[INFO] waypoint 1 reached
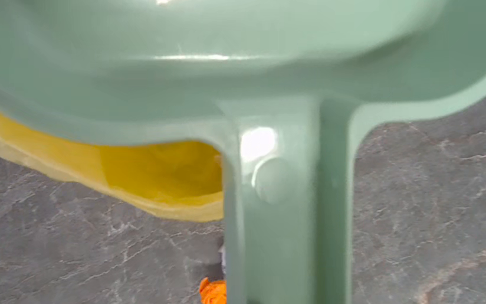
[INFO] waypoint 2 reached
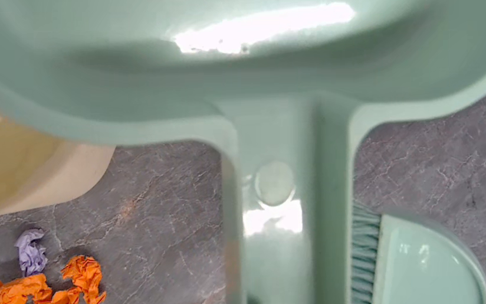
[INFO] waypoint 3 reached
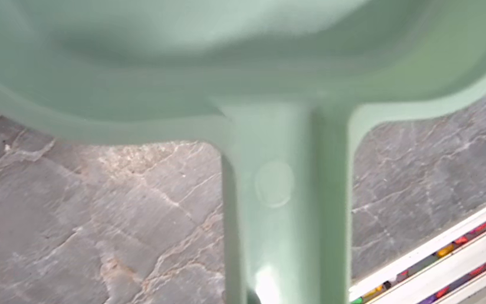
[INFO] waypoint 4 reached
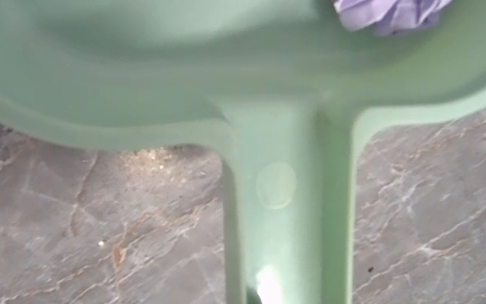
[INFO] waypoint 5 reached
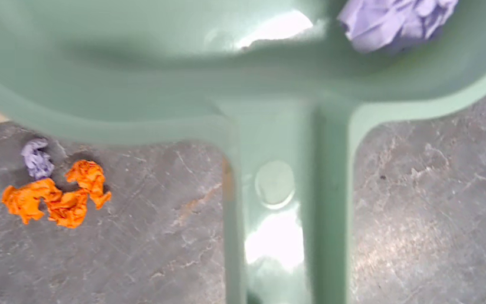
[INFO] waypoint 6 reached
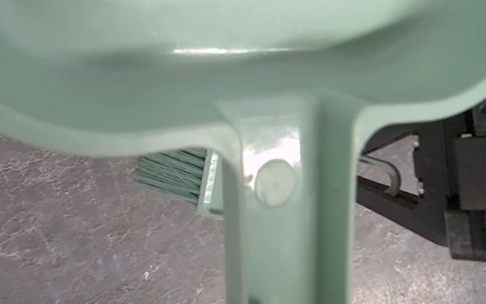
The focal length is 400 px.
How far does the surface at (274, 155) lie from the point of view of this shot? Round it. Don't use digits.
Nine centimetres.
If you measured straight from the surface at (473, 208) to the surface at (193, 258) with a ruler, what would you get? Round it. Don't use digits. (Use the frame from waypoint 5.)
Twenty-six centimetres.
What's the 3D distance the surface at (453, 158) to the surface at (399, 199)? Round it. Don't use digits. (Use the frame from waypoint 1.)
Seven centimetres.
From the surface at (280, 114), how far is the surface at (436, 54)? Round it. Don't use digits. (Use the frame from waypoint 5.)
Five centimetres.
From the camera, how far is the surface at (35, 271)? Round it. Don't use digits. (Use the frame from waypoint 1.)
Forty-five centimetres.
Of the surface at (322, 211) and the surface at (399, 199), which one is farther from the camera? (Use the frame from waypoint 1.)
The surface at (399, 199).
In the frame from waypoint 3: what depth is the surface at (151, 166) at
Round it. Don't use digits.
Sixteen centimetres.
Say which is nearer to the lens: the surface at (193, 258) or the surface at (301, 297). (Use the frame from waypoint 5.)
The surface at (301, 297).
